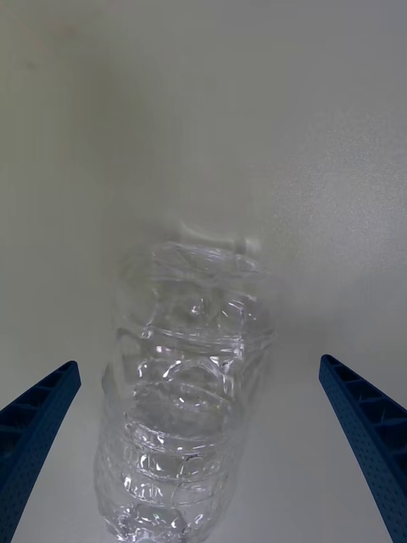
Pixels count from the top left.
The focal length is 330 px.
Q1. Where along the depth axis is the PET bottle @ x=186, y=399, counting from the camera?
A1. 160 millimeters.

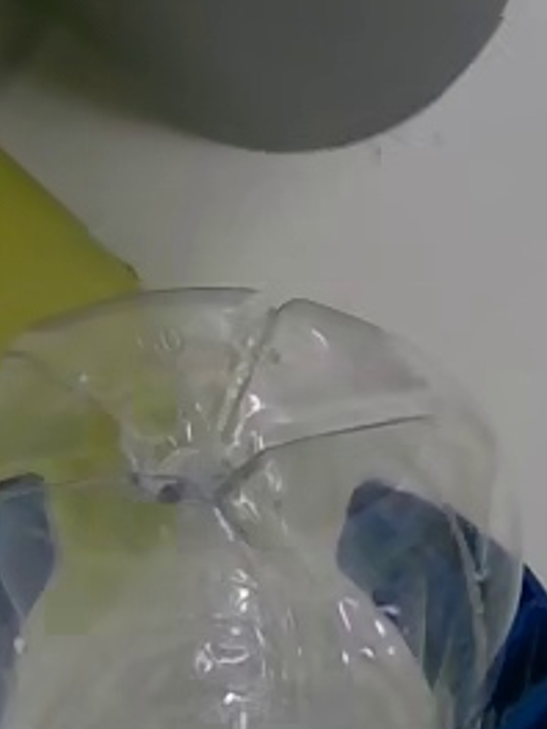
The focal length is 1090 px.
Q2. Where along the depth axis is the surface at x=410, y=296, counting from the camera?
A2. 361 millimeters.

